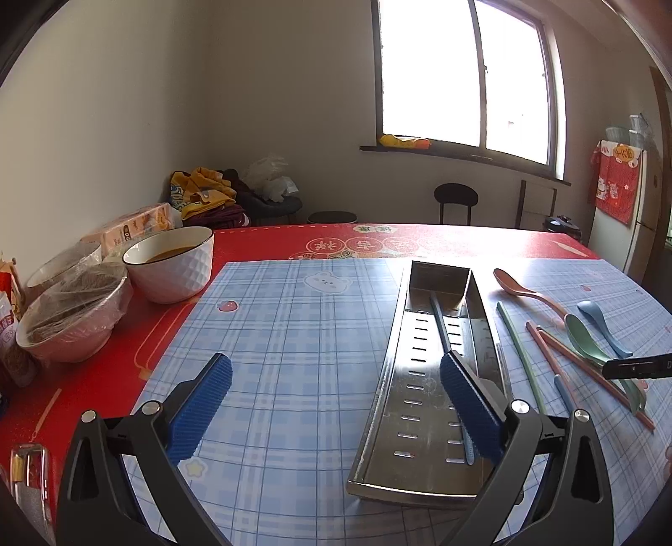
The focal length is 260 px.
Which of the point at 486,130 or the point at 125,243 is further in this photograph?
the point at 486,130

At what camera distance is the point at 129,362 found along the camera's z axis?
206mm

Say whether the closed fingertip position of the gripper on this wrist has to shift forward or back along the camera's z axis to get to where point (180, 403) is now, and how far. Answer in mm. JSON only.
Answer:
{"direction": "back", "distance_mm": 63}

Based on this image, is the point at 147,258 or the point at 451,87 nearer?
the point at 147,258

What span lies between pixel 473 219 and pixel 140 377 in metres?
1.58

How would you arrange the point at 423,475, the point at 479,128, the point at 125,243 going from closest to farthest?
1. the point at 423,475
2. the point at 125,243
3. the point at 479,128

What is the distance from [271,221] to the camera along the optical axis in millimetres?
1146

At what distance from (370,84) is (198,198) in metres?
0.98

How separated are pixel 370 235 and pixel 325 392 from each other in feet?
1.29

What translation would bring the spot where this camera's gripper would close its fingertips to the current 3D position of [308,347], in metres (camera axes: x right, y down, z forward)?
(-0.024, 0.031, 0.115)

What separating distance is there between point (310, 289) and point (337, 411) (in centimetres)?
18.7

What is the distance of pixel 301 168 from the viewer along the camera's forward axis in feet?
3.90

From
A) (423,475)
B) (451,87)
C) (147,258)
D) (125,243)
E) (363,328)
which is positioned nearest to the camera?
(423,475)

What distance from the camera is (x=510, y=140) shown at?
4.015ft

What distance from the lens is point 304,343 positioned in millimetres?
249

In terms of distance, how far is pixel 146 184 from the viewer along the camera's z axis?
2.144 ft

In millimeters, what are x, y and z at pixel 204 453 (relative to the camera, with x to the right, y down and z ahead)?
(-92, 124, 137)

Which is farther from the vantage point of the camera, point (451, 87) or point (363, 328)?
point (451, 87)

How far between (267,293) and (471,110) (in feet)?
5.27

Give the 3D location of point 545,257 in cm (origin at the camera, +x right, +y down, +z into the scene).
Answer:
(48.0, -5.0, 44.1)

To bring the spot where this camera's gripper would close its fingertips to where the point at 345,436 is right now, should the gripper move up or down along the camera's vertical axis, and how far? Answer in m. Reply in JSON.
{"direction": "down", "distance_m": 0.076}

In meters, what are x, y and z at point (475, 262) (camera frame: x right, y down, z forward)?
(0.253, -0.030, 0.415)

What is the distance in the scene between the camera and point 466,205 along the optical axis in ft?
3.92

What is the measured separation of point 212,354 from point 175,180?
2.770 feet

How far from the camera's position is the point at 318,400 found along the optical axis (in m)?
0.19

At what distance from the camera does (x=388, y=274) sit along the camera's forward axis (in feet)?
1.24

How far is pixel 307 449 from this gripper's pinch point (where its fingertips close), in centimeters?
8.6
